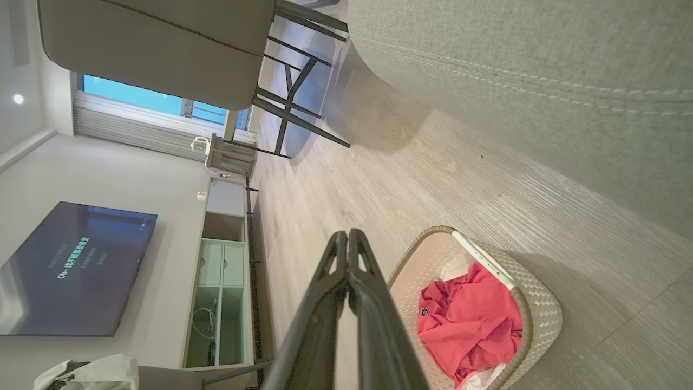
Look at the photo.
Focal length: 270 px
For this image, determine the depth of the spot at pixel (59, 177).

Approximately 248.6 cm.

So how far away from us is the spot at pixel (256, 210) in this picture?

It's 286.2 cm away.

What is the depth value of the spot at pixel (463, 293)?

Maybe 47.2 cm.

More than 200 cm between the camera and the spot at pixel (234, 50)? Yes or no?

No

